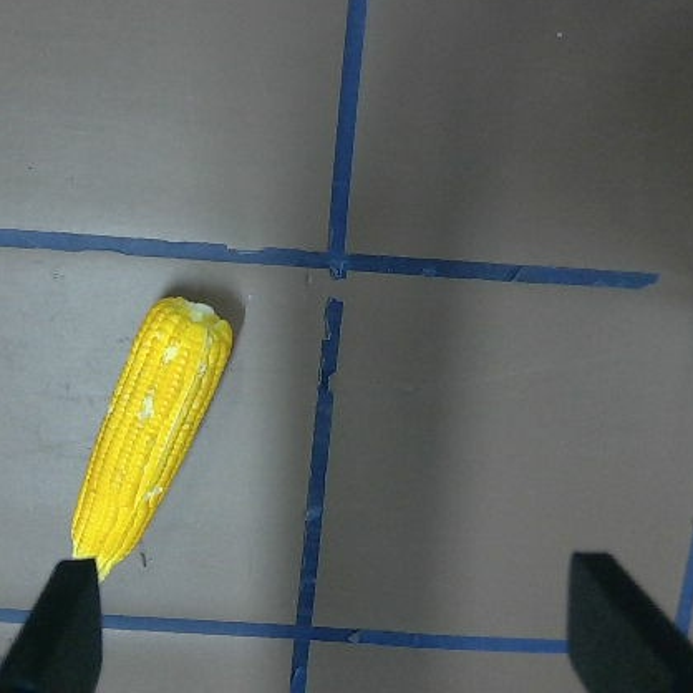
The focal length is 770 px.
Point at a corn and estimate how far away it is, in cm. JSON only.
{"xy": [181, 352], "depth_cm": 39.9}
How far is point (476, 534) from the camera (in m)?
0.472
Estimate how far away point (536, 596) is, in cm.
48.1
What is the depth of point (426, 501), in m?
0.467
